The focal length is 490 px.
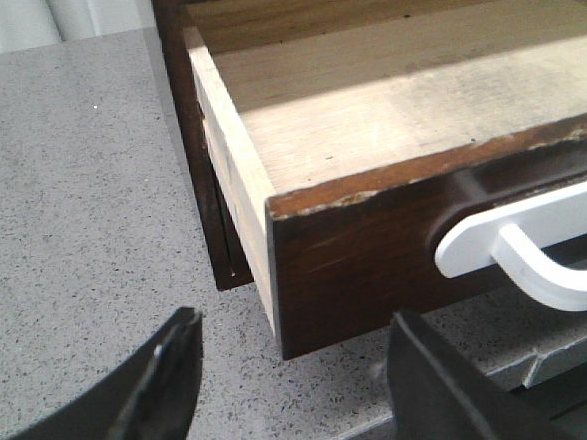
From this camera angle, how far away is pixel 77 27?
0.671m

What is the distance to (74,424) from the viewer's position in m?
0.069

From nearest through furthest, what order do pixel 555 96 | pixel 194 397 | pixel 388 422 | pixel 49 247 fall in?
pixel 194 397
pixel 388 422
pixel 555 96
pixel 49 247

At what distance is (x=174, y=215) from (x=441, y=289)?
272 millimetres

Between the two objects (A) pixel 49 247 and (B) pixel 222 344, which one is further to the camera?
(A) pixel 49 247

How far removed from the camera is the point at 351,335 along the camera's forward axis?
7.66 inches

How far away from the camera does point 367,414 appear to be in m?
0.288

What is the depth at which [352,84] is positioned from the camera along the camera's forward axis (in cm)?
31.6

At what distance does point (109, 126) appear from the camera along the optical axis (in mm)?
517

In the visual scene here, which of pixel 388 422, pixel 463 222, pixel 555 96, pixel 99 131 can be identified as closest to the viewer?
pixel 463 222

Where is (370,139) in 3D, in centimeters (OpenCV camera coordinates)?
(4.5, -4.7, 28.4)

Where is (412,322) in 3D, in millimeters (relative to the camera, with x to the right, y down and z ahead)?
(25, 22, 105)

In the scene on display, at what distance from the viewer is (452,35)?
0.358m

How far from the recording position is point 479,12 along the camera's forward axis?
38.0 cm

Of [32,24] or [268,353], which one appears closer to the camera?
[268,353]

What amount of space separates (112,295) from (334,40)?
23.9 cm

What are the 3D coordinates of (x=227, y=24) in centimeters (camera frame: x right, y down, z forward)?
(-4.1, -12.0, 30.1)

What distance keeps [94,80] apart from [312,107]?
1.298 ft

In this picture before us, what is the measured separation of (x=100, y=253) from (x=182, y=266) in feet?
0.223

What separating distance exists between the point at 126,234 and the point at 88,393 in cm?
33.9

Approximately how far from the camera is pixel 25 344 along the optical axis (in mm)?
330

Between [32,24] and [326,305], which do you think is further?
[32,24]

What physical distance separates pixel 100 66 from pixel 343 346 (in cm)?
48.6
